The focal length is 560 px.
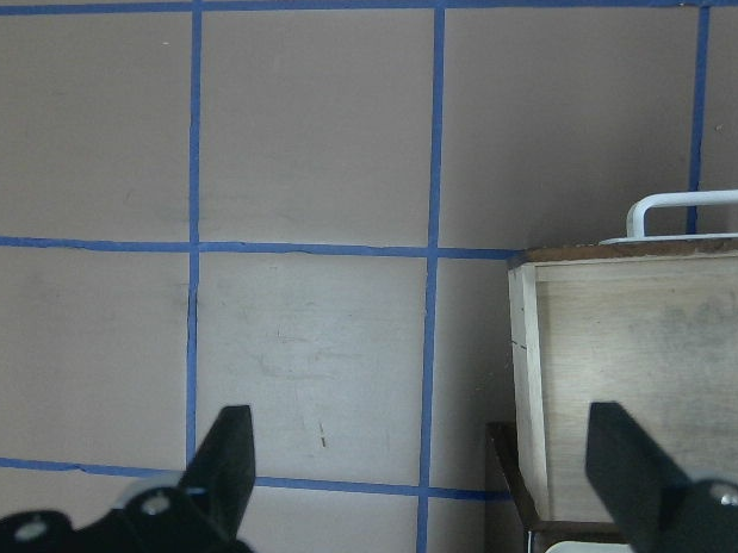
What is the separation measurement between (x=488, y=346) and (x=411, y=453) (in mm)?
130

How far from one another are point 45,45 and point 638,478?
657mm

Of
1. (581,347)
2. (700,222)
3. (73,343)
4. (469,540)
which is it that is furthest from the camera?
(73,343)

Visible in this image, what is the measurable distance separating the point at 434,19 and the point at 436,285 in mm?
253

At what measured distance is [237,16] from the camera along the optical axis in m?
0.547

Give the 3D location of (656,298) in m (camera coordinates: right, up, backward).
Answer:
(0.211, -0.016, -0.405)

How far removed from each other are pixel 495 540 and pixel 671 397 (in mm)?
185

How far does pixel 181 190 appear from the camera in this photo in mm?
562

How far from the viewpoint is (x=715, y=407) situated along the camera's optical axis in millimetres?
396

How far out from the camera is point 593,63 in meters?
0.514

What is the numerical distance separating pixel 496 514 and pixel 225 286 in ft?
1.073

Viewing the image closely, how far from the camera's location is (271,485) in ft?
1.853

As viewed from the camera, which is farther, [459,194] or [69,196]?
[69,196]

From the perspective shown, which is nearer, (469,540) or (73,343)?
(469,540)

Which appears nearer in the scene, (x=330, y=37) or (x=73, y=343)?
(x=330, y=37)

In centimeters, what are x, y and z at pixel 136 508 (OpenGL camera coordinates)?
(-4.0, -4.0, -9.7)

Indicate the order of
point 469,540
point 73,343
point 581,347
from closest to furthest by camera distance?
point 581,347 < point 469,540 < point 73,343

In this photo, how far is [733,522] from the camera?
3.51 inches

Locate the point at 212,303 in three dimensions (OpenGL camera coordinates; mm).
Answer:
(-157, -27, -563)

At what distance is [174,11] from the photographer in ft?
1.817

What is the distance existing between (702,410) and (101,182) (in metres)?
0.574

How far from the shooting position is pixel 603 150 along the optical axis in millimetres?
517

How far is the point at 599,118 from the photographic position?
1.692 ft
